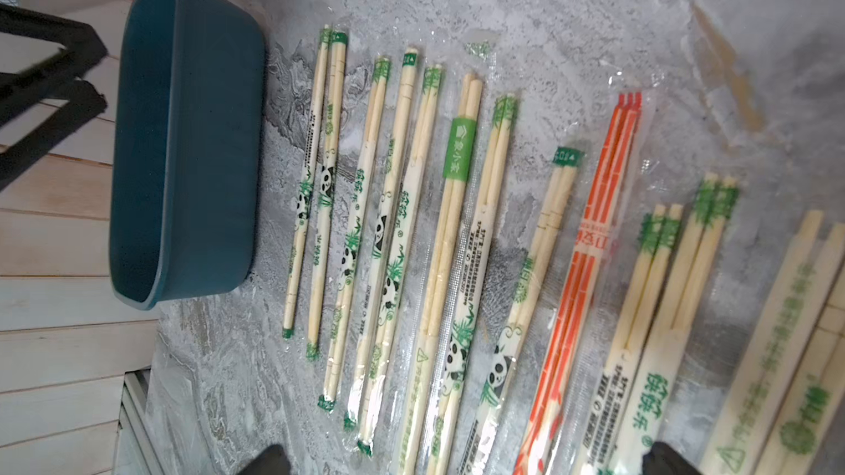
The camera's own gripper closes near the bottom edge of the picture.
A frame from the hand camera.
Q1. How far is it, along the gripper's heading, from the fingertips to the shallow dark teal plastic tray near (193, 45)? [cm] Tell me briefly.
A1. 22.2 cm forward.

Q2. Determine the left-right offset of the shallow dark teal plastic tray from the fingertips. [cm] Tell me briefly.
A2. Probably 19.2 cm to the left.

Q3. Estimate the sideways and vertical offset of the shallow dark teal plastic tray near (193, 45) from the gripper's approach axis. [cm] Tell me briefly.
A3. You'd move 19.2 cm to the left and 9.4 cm up.

